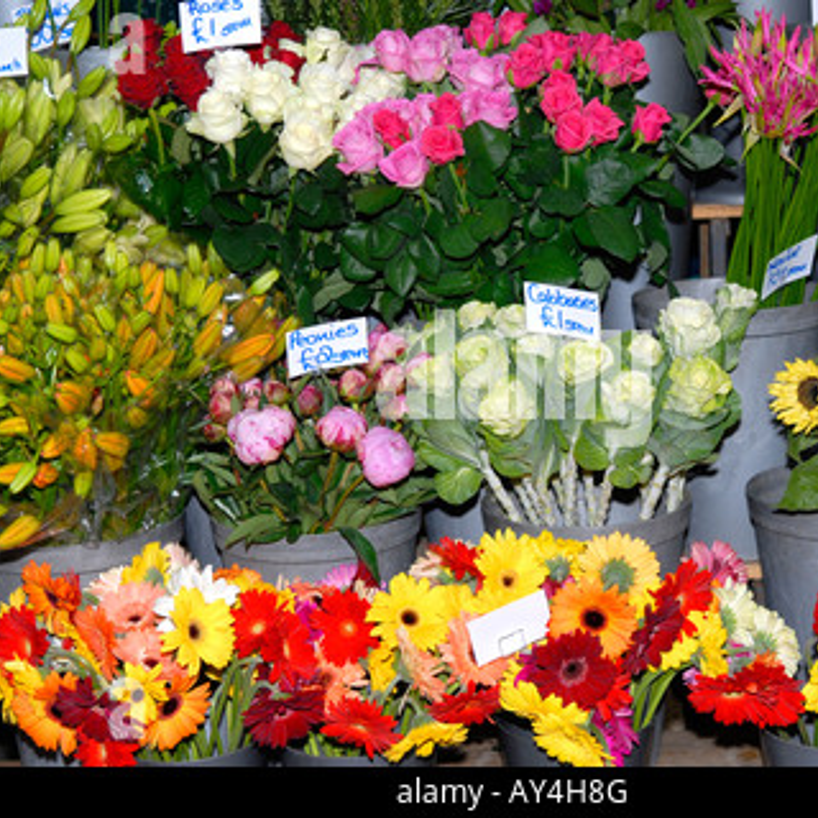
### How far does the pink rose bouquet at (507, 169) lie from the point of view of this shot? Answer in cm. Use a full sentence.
The z-distance from the camera to the pink rose bouquet at (507, 169) is 207.6 centimetres.

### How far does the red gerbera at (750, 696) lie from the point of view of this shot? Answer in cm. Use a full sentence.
The z-distance from the camera to the red gerbera at (750, 696) is 184.2 centimetres.

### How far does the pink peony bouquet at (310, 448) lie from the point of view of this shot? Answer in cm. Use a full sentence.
The z-distance from the camera to the pink peony bouquet at (310, 448) is 207.0 centimetres.

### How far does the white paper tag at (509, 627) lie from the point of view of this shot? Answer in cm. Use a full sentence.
The z-distance from the camera to the white paper tag at (509, 627) is 185.3 centimetres.

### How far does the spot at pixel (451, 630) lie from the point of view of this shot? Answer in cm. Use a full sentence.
The z-distance from the camera to the spot at pixel (451, 630) is 188.1 centimetres.

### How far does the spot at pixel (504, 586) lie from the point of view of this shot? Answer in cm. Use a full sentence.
The z-distance from the camera to the spot at pixel (504, 586) is 188.7 centimetres.

